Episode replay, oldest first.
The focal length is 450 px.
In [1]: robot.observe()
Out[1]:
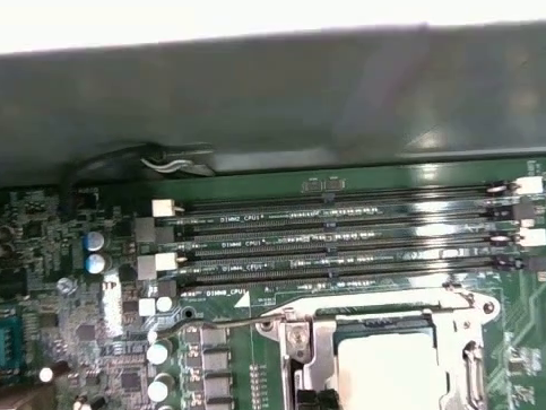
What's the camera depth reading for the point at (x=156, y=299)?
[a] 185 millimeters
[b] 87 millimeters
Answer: [a]
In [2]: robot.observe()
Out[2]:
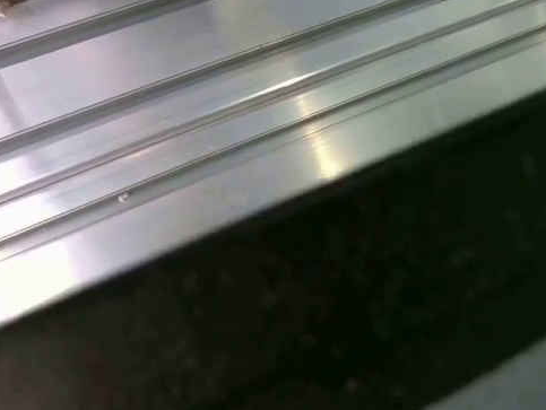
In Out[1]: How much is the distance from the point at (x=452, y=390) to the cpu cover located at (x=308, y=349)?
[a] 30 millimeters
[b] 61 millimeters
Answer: [b]
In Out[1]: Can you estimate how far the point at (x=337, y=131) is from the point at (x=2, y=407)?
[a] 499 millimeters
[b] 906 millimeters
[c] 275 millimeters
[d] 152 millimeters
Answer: [d]
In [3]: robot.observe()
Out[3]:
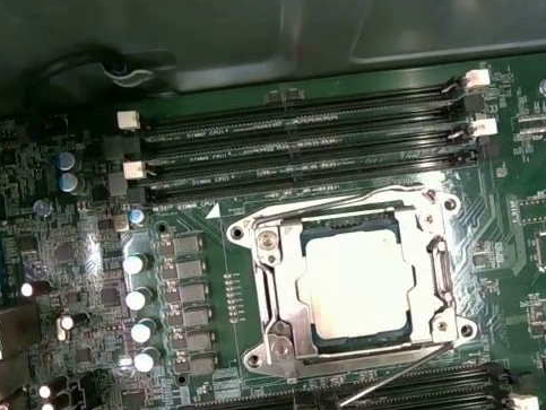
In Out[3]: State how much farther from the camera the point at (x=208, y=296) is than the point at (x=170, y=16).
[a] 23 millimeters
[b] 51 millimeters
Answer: [b]
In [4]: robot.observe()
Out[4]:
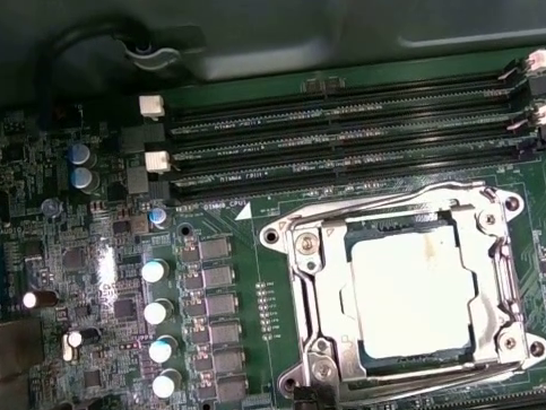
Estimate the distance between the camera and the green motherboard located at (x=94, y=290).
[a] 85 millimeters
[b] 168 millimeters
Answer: [b]
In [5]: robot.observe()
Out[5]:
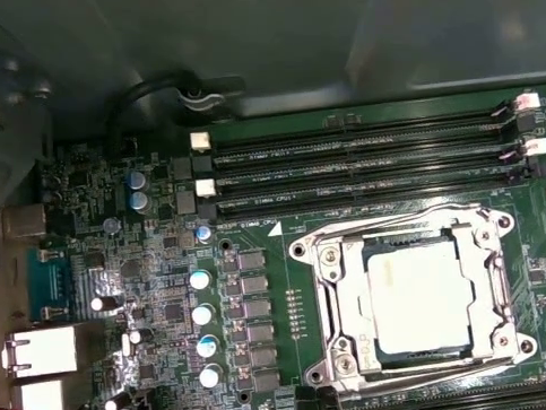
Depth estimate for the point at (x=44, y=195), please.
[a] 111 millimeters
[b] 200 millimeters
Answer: [b]
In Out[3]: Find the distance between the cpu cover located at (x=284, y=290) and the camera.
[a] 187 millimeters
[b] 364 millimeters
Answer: [a]
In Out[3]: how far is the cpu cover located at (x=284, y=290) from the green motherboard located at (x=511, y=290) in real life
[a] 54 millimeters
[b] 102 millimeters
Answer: [b]
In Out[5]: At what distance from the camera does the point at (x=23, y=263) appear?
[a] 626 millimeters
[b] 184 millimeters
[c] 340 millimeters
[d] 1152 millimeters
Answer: [b]
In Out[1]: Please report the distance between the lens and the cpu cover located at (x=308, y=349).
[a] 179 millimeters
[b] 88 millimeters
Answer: [a]
